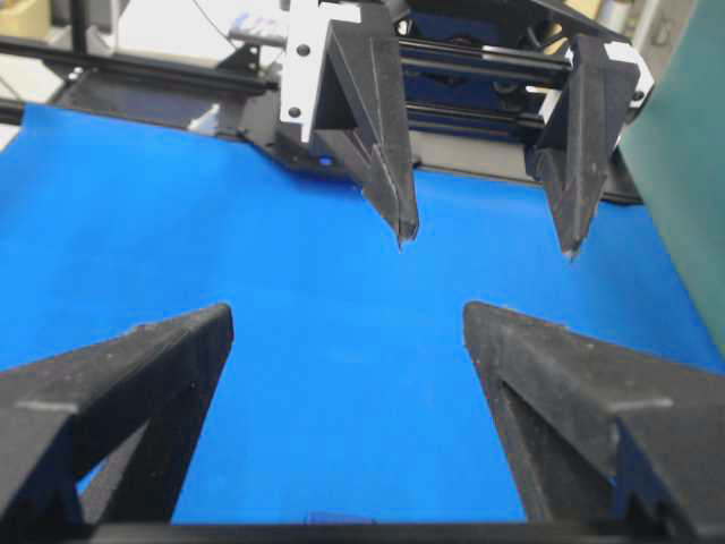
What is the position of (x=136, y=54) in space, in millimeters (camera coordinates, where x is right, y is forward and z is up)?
(-275, 917, 282)

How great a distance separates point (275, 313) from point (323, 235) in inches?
4.84

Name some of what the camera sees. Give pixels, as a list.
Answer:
- block (339, 519)

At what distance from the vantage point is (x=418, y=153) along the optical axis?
2.632 feet

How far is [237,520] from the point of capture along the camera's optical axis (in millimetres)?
435

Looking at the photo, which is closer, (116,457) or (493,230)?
(116,457)

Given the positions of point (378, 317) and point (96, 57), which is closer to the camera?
point (378, 317)

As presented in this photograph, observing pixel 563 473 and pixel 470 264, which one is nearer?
pixel 563 473

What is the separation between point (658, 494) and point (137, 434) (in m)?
0.083

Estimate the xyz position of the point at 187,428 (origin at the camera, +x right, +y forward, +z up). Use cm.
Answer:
(-3.0, 13.1, -2.6)

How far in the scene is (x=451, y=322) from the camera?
61.7cm

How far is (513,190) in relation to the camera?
795mm

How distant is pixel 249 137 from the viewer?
76.9cm

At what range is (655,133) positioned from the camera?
86.8 centimetres

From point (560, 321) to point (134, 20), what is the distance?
0.792m

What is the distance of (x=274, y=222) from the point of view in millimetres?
684

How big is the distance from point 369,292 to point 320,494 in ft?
0.695

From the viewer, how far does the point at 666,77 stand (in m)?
0.876
